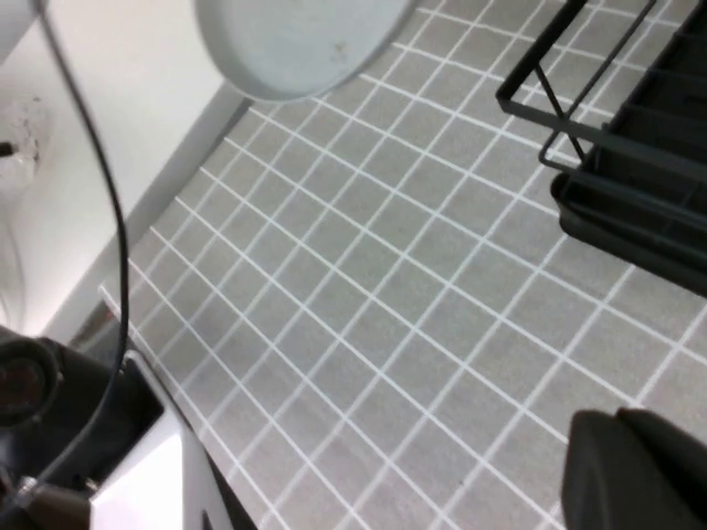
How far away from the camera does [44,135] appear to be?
89.7cm

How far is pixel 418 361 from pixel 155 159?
420 millimetres

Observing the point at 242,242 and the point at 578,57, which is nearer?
the point at 578,57

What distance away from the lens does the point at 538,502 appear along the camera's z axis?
36.7 centimetres

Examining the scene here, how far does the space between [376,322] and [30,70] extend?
811 millimetres

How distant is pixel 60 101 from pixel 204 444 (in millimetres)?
608

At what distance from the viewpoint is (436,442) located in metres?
0.41

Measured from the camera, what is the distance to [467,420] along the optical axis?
16.09 inches

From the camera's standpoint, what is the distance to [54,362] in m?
0.51

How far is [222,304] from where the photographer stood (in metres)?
0.57

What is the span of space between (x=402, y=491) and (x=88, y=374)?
0.913 feet

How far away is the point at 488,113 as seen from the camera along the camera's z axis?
50.2cm

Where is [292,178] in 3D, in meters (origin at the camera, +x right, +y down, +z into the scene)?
(-0.052, -0.089, 0.591)

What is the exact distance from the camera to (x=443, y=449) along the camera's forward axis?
1.343 feet

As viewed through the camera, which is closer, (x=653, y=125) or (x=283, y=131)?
(x=653, y=125)

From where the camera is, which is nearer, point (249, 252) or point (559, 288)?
point (559, 288)

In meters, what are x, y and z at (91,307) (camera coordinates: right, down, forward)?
(-0.282, 0.030, 0.730)

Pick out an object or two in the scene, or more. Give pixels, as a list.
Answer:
- plate (297, 39)
